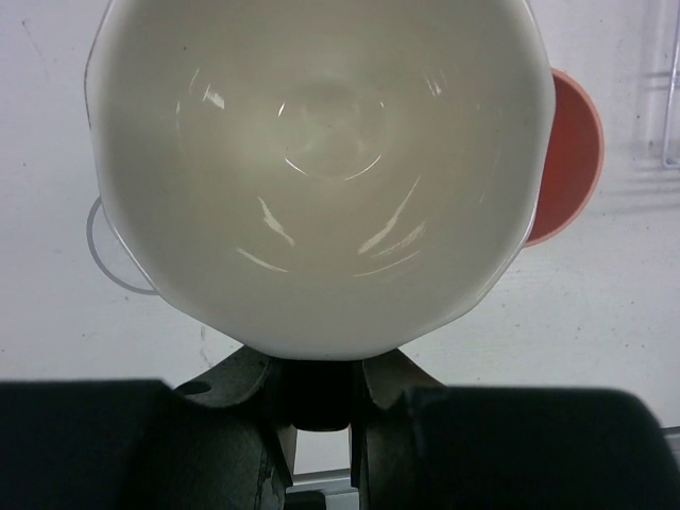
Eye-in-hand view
Pixel x=174, y=169 has a depth from the camera of 10 cm.
Depth comparison of pixel x=198, y=111 and pixel x=660, y=395: the farther is pixel x=660, y=395.
Of pixel x=287, y=446 and pixel x=132, y=30, the one nearer the lens is pixel x=132, y=30.
